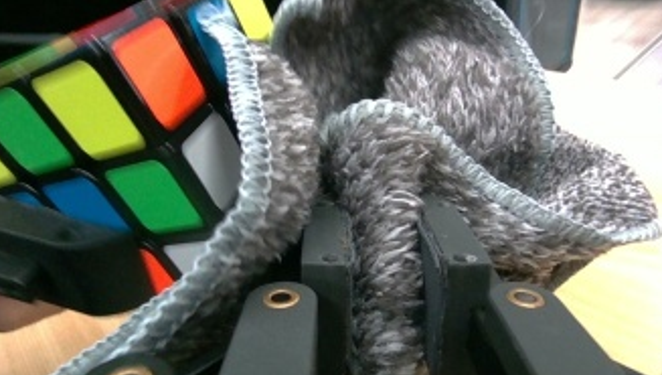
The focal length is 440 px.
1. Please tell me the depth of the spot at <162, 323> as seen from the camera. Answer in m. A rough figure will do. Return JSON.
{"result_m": 0.07}
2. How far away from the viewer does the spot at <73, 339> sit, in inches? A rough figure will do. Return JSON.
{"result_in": 12}
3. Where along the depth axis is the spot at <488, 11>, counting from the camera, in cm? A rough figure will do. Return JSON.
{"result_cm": 11}
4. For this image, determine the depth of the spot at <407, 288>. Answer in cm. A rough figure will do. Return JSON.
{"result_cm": 8}
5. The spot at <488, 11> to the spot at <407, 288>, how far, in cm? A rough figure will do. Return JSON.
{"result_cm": 7}
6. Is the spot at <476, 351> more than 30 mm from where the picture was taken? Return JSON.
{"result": true}
